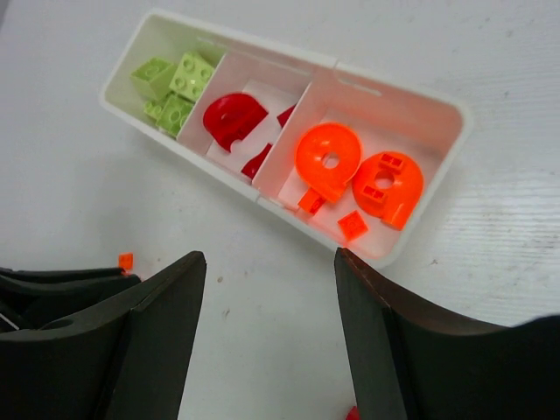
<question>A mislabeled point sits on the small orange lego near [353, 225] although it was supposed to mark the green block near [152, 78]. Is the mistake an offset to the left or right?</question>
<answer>right</answer>
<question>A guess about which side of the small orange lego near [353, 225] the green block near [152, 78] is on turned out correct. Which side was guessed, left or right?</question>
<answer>left</answer>
